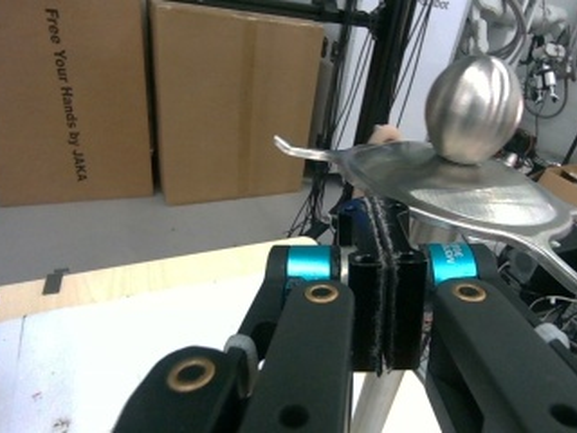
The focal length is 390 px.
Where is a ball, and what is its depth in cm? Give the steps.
Position in the image: (473, 100)
Edge pixels: (475, 55), (475, 163)
Apparent span = 163 − 55 = 108 px
Real span ≈ 3.5 cm
Depth = focal length × real span ÷ apparent span = 390 × 3.5 ÷ 108 = 12.6 cm
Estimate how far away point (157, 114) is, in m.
1.713
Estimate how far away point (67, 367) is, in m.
0.468
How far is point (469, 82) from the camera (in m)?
0.126
